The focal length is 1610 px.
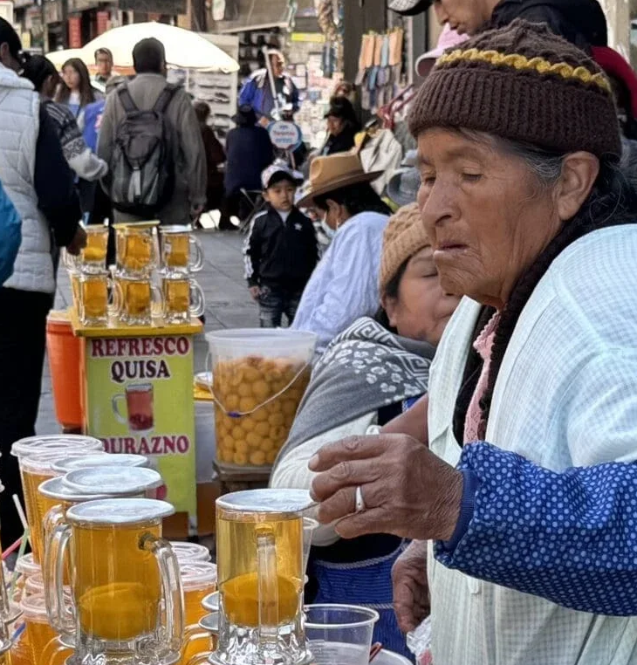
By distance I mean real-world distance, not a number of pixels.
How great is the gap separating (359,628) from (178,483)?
428 centimetres

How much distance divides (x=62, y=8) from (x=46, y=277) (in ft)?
130

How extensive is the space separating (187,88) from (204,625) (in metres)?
22.0

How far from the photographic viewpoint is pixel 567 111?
6.86ft

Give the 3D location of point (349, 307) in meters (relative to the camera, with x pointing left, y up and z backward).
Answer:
(-0.11, 0.09, -5.62)

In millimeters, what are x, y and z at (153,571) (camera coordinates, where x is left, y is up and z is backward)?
(207, -298, -1997)

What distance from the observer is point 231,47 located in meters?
26.6

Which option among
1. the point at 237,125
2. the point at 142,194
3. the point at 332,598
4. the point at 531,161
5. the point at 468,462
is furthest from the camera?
the point at 237,125

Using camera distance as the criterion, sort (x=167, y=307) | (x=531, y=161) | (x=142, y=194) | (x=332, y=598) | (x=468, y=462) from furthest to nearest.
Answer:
(x=142, y=194)
(x=167, y=307)
(x=332, y=598)
(x=531, y=161)
(x=468, y=462)

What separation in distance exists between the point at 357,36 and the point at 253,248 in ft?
32.2

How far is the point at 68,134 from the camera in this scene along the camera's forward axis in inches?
354

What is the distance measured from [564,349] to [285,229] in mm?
8638

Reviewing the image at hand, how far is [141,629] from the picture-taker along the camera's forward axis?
1978 mm

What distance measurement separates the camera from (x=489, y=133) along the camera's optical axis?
211 centimetres

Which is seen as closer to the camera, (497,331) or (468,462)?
(468,462)

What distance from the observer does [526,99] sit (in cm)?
208

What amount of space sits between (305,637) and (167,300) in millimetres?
4711

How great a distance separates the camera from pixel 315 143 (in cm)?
2241

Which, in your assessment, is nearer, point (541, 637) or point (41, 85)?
point (541, 637)

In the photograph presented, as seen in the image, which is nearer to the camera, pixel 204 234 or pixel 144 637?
pixel 144 637

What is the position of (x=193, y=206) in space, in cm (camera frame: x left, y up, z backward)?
(95, 96, -1232)

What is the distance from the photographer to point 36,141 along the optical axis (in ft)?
20.6

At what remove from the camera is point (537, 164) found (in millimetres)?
2127
